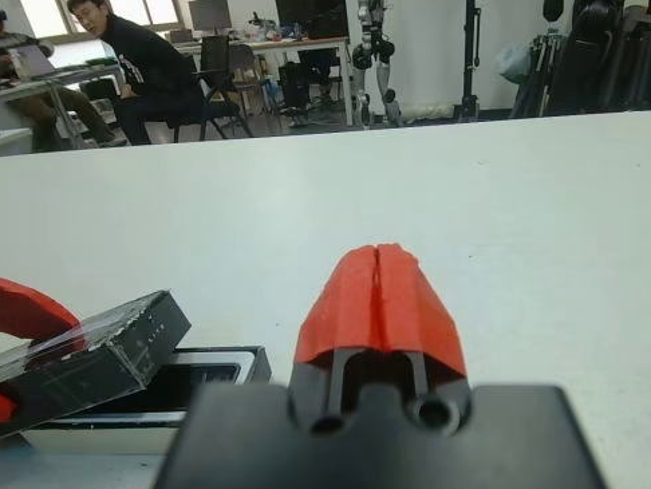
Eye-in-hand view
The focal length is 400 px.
> How far are the spot at pixel (114, 275) and the spot at pixel (172, 189) from each other?
1) 21 cm 2) 43 cm
1
> Please estimate how far the spot at pixel (87, 474) lies from the spot at pixel (261, 235).
1) 23 cm 2) 33 cm
1
> The spot at pixel (507, 150) and the spot at pixel (440, 2): distance?
1) 201 cm 2) 128 cm 3) 315 cm
3
> How far back from the lens is the spot at pixel (261, 235)?
1) 38 cm 2) 54 cm
1
> camera to the spot at pixel (114, 275) distance pls
1) 110 cm 2) 20 cm 3) 62 cm 4) 35 cm
4
